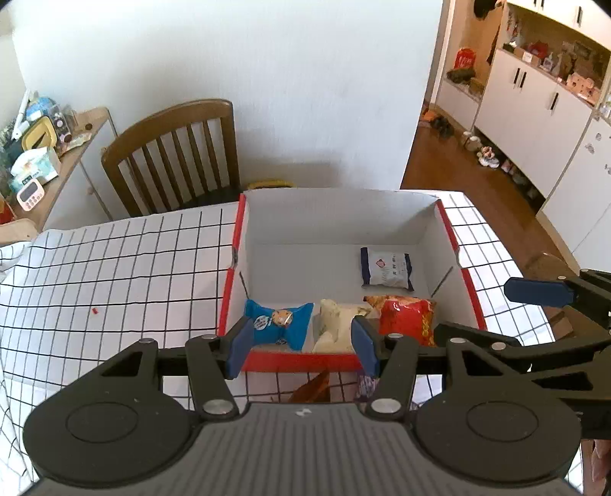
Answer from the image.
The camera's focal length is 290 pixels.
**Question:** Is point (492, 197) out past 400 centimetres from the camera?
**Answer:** No

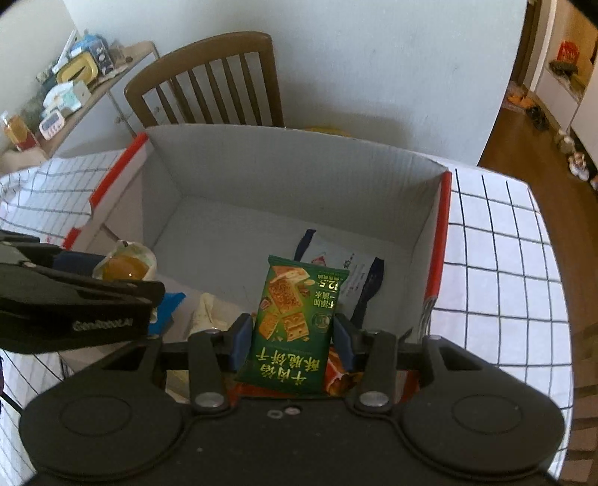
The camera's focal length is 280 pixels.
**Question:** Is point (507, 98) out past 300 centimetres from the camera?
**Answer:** No

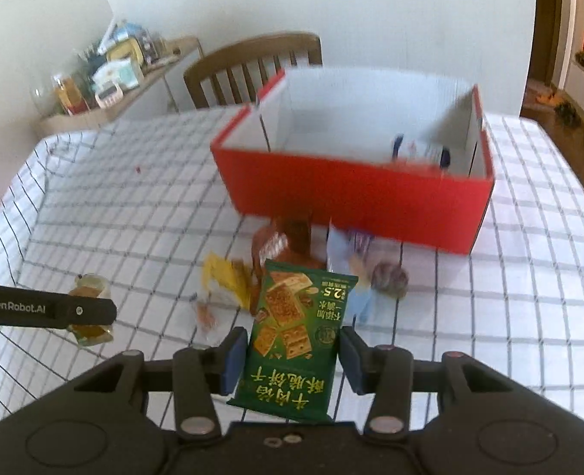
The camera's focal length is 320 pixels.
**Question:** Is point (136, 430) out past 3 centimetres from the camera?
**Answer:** Yes

